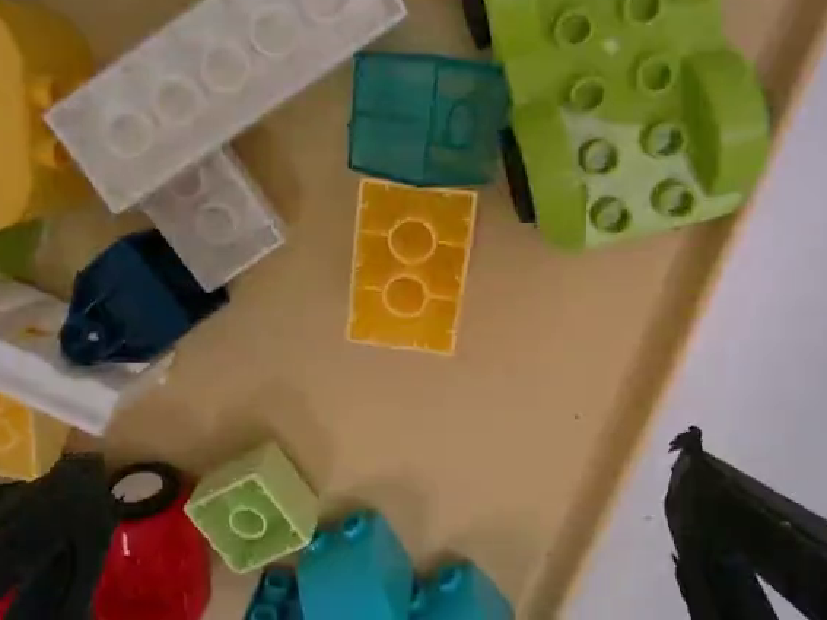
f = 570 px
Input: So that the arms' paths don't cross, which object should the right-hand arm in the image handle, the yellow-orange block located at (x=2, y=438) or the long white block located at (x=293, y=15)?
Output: The long white block.
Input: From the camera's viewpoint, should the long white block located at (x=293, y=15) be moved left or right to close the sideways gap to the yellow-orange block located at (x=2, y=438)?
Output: Left.
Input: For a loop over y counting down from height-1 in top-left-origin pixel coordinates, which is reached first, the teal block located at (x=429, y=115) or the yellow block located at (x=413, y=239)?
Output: The yellow block.
